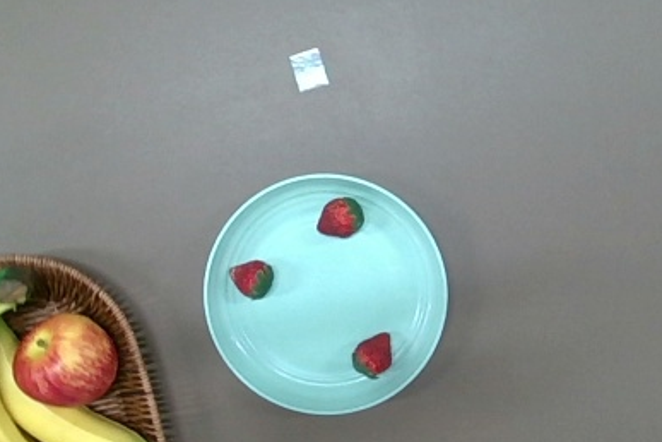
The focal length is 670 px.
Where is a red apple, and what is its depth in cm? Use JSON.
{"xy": [65, 360], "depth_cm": 50.7}
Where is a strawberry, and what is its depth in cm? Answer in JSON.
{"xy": [342, 216], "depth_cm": 52.8}
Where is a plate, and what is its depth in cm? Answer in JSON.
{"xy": [342, 292], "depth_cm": 55.4}
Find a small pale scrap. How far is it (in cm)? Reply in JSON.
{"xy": [308, 71], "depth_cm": 53.5}
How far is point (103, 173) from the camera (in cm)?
55.8
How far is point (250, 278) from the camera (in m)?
0.535
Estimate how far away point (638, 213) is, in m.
0.535
